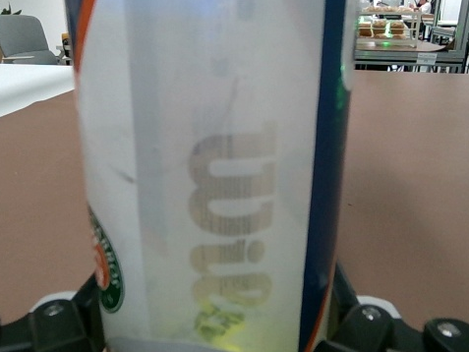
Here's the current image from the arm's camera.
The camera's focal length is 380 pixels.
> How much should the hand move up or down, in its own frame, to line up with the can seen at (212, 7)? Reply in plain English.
Approximately 9.4 cm up.
